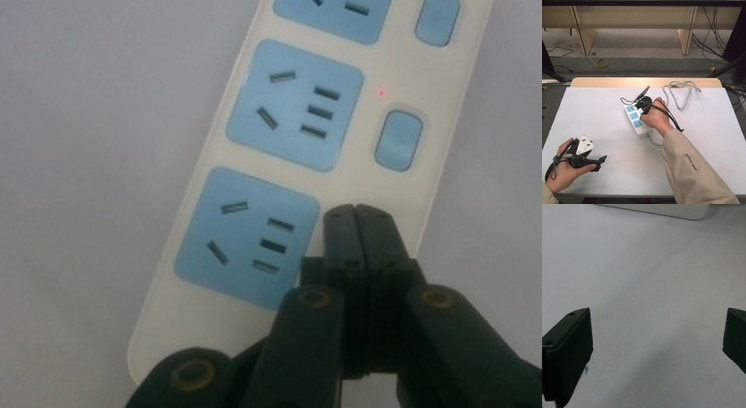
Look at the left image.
> How wide is the blue switch at 398,137, for grasping purposes, in mm? A rough figure will do.
approx. 11 mm
> how long is the thing, the blue switch at 398,137
Give it in mm. A rough figure will do.
approx. 18 mm
> What's the depth of the small red light at 381,92 in this frame, in mm? A rough figure will do.
approx. 116 mm
